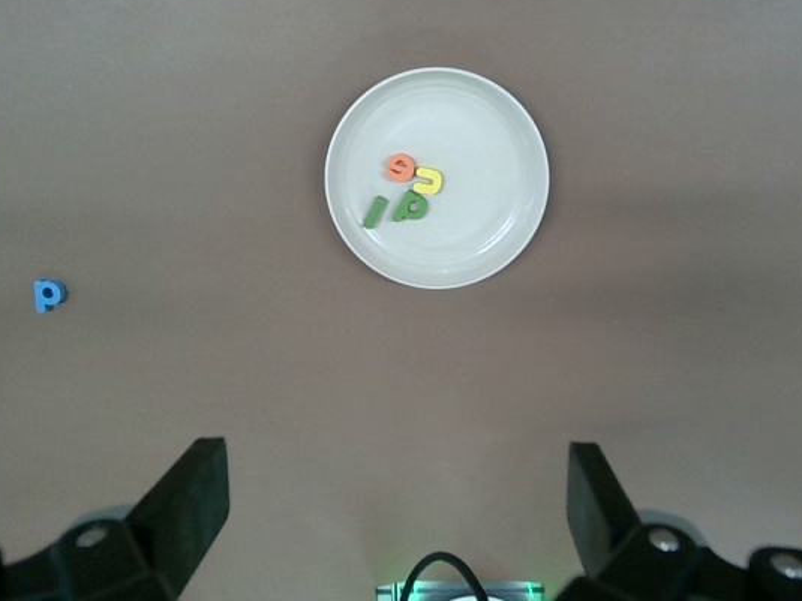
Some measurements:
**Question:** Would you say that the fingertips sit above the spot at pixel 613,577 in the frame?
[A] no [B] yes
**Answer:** B

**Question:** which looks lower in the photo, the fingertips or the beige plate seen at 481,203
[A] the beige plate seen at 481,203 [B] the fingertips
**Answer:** B

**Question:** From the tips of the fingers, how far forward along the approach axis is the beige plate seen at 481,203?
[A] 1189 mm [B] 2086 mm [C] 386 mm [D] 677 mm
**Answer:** C

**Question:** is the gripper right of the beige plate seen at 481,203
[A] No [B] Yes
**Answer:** A

